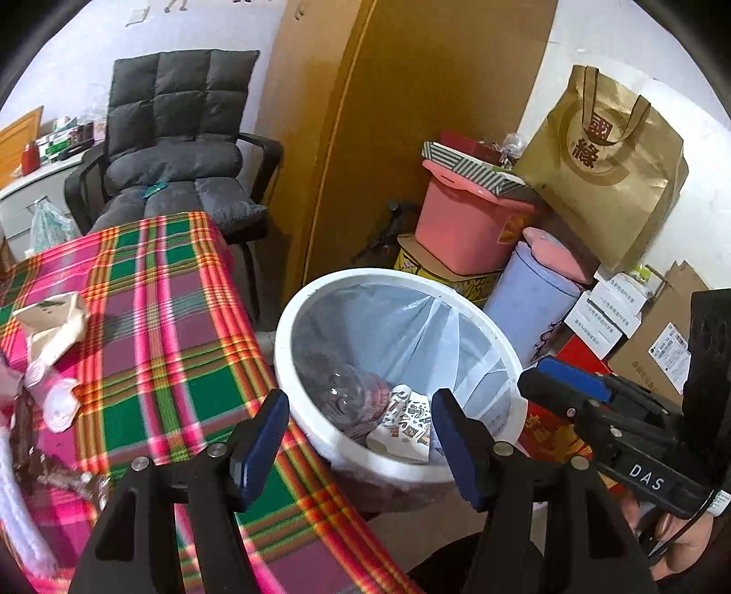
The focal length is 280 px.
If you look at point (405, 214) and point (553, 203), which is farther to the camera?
point (405, 214)

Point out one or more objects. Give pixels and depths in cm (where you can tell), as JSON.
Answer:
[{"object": "pink tub", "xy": [470, 228], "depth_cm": 51.8}, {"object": "plaid-covered table", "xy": [151, 320], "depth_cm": 19.7}, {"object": "grey padded chair", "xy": [173, 151], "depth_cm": 52.2}, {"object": "gold paper bag", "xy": [602, 155]}, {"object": "white trash bin", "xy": [292, 320], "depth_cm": 23.2}, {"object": "clear plastic bottle", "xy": [352, 397]}]

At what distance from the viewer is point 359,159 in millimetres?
496

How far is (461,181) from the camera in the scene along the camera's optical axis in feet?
1.51

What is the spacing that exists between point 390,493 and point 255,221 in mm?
556

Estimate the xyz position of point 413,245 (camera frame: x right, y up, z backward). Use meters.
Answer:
(0.120, 0.177, -0.644)

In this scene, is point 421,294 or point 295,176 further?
point 295,176

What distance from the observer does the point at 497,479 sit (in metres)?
0.07

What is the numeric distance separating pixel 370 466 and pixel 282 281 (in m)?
0.65

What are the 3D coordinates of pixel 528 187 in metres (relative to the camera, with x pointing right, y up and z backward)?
(0.328, 0.262, -0.439)

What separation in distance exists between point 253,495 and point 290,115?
76.7 cm

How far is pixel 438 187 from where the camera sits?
21.36 inches

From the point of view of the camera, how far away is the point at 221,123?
57.3cm

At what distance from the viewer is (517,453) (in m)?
0.07

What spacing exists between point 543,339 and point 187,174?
37.96 inches

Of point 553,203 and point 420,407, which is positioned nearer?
point 420,407

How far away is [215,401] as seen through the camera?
0.17 metres

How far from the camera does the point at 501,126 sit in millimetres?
558
